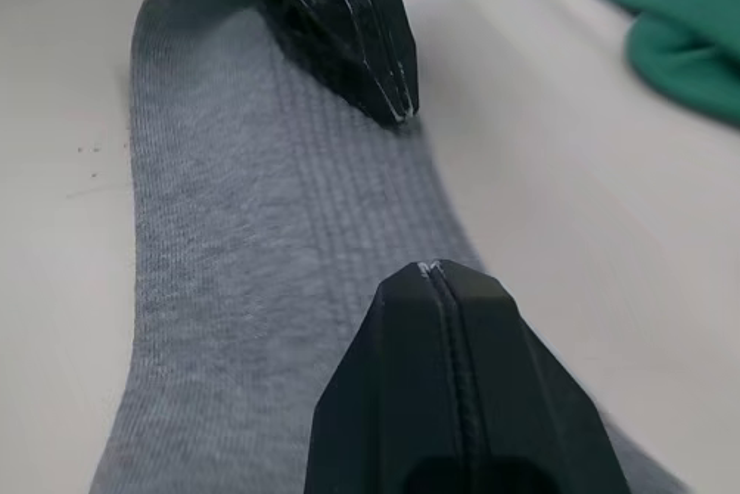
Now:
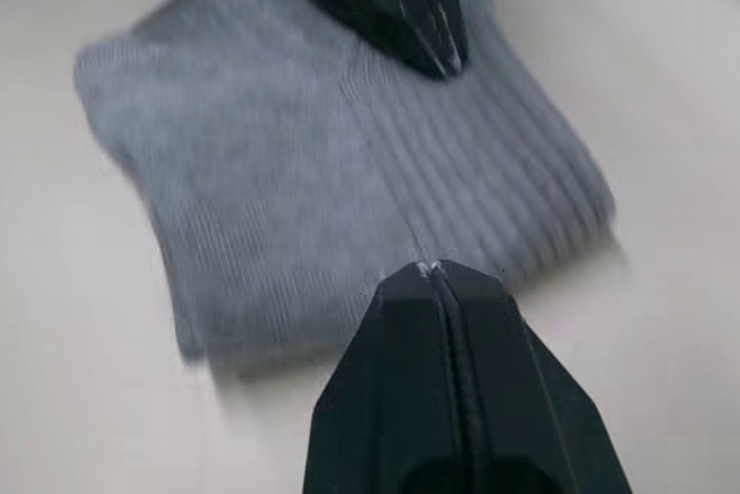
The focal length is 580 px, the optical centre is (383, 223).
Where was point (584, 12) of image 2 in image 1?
[517, 90]
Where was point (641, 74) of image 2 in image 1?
[563, 145]
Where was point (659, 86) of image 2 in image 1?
[577, 156]
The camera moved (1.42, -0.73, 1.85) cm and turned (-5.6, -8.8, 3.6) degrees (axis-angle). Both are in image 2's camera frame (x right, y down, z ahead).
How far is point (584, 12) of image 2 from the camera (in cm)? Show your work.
Same point in image 1: (517, 90)
Lens distortion: small
Without the rotation = (517, 90) rotated by (5.6, 8.8, -3.6) degrees = (609, 9)
Shift in x = 609 - 584 = 25 px
Pixels from centre = 609 - 383 = 226 px
Depth = (focal length · move right - pixels from centre · move ahead) / shift = (580 · 1.42 - 226 · 1.85) / 25 = (823.6 - 418.1) / 25 = 405.5 / 25 = 16.2 cm
